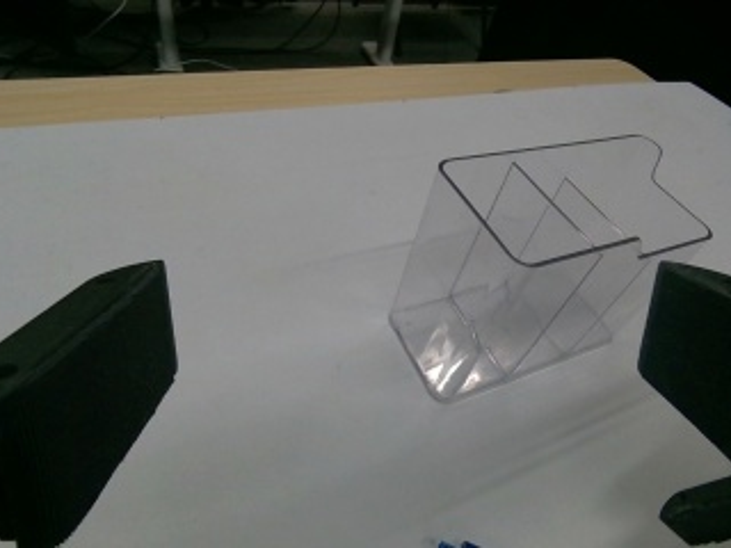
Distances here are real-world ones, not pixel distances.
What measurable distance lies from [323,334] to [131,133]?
0.203 metres

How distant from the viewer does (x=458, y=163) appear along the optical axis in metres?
0.204

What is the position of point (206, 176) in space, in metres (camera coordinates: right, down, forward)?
(-0.102, -0.063, 0.322)

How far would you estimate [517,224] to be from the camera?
0.230m

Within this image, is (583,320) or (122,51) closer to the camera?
(583,320)

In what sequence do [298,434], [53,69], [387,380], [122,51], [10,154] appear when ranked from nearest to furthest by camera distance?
[298,434]
[387,380]
[10,154]
[53,69]
[122,51]

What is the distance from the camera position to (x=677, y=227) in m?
0.237

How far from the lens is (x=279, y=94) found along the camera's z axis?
439mm

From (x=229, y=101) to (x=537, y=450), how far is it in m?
0.353

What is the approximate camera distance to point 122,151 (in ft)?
1.065

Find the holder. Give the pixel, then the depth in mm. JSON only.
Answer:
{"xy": [531, 275], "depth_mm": 172}

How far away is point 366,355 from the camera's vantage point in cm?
25.4

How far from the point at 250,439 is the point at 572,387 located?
16.8 cm

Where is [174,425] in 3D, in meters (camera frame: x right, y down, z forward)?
(-0.082, 0.065, 0.214)

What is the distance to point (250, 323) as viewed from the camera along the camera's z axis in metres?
0.255

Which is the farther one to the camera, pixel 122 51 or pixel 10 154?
pixel 122 51

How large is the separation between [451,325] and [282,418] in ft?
0.285

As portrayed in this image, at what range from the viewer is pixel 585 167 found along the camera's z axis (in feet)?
0.797
